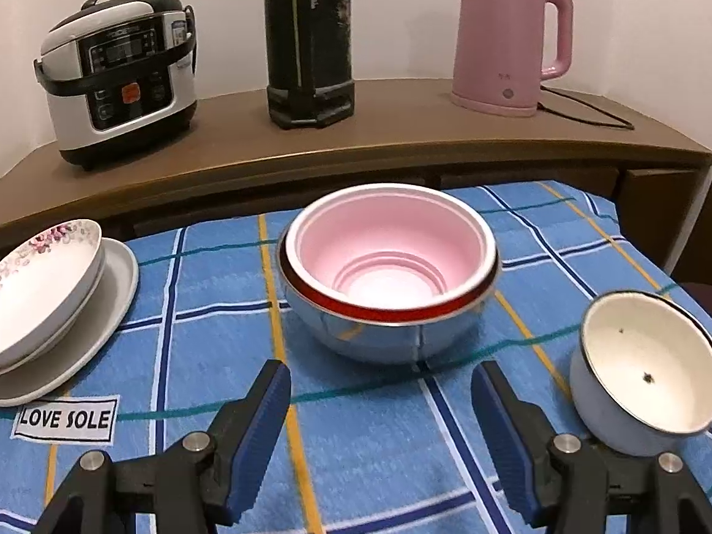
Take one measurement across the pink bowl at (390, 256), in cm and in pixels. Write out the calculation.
Physical size ≈ 11.7 cm
Edges: (288, 228), (493, 267)
Size in the image = √((493 − 288)² + (267 − 228)²) = 209 px
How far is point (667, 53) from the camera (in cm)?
58.5
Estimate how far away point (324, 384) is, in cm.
20.6
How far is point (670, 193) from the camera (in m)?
0.561
